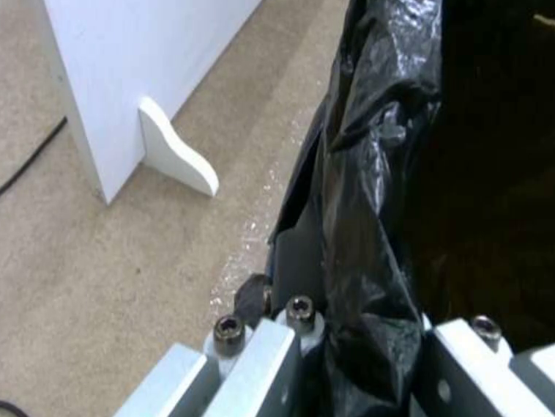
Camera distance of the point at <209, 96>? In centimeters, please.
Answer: Estimated at 77.8 cm.
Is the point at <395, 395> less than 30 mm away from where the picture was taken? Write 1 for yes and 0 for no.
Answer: 0
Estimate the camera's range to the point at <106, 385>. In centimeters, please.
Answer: About 48.7 cm.
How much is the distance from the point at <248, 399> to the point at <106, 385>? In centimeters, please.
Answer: They're about 49.6 cm apart.
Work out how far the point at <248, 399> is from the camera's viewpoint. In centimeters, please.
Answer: I'd estimate 7.2 cm.
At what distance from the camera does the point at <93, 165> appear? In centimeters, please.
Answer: The depth is 54.4 cm.
